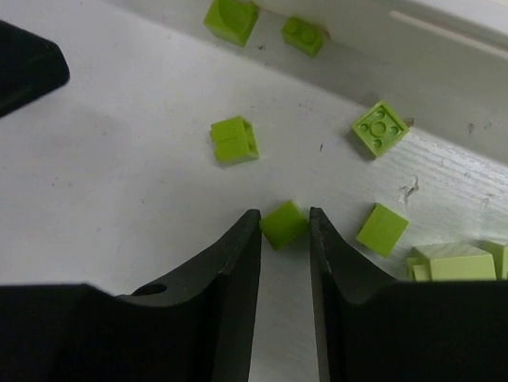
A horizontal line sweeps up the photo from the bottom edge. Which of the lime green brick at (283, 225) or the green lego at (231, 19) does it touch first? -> the lime green brick
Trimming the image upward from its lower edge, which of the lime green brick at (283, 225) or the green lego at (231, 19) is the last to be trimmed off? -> the green lego
